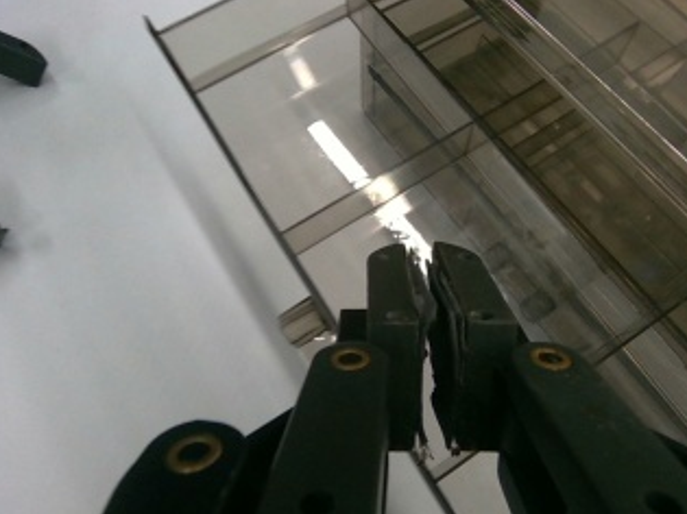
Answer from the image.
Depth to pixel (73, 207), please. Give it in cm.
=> About 23.5 cm.
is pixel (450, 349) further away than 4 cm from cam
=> Yes.
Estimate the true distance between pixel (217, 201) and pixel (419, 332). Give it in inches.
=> About 6.9 in.
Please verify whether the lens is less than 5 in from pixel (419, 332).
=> Yes.
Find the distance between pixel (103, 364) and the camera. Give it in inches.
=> About 8.1 in.
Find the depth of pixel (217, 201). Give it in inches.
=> About 9.1 in.
